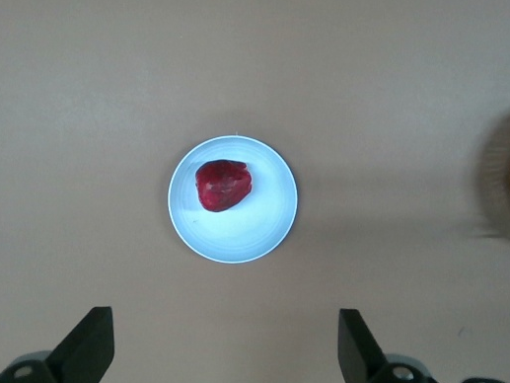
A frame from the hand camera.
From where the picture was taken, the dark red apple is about 0.537 meters away.
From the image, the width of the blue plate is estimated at 0.200 meters.
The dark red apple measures 0.077 meters across.
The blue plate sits 0.618 meters from the camera.
